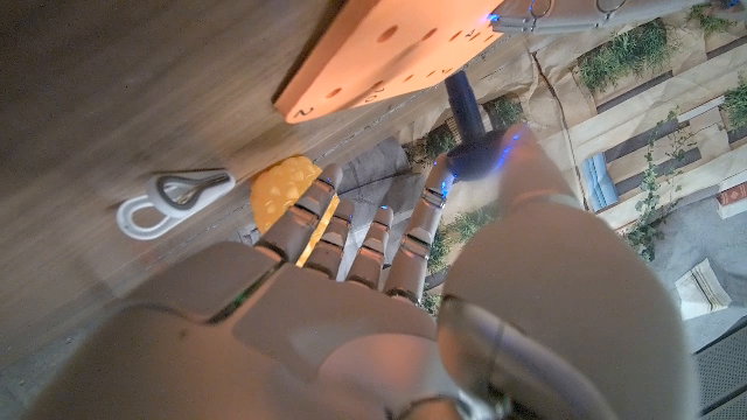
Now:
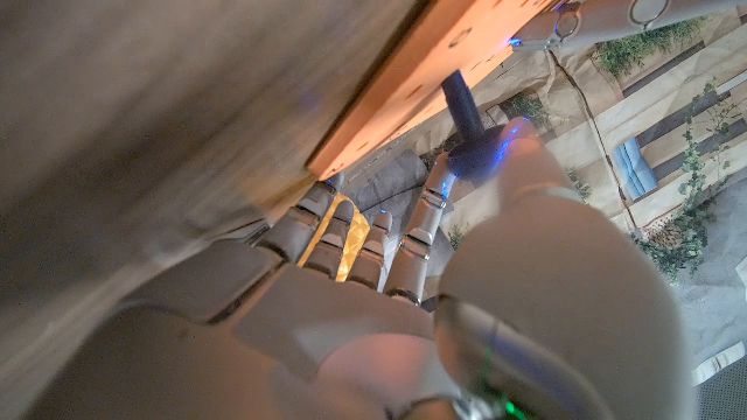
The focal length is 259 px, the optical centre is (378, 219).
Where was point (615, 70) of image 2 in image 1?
[592, 86]
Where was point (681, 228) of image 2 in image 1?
[633, 242]
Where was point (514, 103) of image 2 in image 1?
[496, 104]
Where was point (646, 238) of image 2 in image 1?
hidden
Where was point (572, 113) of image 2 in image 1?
[549, 122]
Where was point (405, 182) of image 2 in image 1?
[385, 169]
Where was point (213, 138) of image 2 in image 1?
[143, 28]
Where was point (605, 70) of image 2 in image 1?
[583, 85]
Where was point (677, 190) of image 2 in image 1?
[634, 207]
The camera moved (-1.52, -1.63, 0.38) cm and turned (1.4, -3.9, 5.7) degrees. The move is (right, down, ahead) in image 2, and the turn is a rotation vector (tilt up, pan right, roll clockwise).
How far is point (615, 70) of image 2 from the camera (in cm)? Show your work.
In image 1: (592, 86)
Lens distortion: small, but non-square pixels can throw off triangulation
Depth by eye ~ 54.9 cm
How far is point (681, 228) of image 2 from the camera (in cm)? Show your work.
In image 1: (633, 242)
Lens distortion: small
Without the rotation = (633, 242) rotated by (-1.4, 3.9, -5.7) degrees = (672, 222)
Disparity in x = 672 - 681 = -9 px, too small to triangulate
Depth by eye ~ 58.6 cm
